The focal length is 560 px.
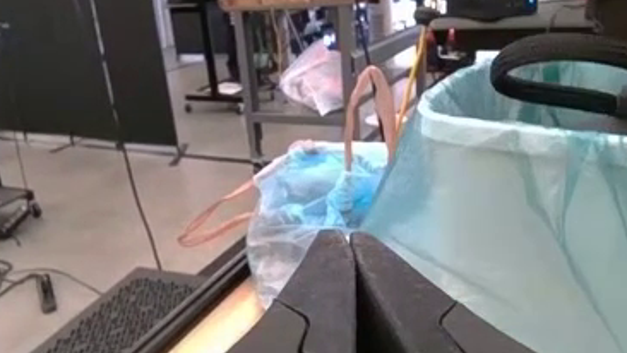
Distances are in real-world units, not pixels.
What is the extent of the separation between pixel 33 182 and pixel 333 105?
1927mm

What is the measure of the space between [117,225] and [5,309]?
0.73 m

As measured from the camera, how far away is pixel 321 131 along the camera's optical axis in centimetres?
331.9

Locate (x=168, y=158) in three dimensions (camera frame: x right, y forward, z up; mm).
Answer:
(-956, 3657, 120)

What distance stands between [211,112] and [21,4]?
1.64 meters

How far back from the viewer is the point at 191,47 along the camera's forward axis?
4.94 meters

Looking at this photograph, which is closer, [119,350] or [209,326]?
[209,326]

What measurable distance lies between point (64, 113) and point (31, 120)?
1.095ft

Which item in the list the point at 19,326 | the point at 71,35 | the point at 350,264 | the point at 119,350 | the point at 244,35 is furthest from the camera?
the point at 71,35

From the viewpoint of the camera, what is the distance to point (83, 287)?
2.21m

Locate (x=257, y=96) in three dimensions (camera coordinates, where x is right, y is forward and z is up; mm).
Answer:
(-303, 3012, 434)

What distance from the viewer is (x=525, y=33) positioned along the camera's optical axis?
3.399 ft

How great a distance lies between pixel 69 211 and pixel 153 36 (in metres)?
1.19

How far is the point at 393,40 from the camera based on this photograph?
3.13 m

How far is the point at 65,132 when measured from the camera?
391.7 cm

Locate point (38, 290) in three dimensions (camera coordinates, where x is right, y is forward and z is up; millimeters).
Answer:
(-1095, 2200, -453)

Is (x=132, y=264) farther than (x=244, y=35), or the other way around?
(x=244, y=35)

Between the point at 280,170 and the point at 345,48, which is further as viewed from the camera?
the point at 345,48

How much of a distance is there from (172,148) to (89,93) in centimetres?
66.4

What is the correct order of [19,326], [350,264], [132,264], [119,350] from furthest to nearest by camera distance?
[132,264] > [19,326] > [119,350] > [350,264]

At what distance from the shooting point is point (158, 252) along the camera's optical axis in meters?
2.44

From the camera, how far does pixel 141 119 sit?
366.4 centimetres

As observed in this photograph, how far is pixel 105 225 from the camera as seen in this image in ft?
9.02
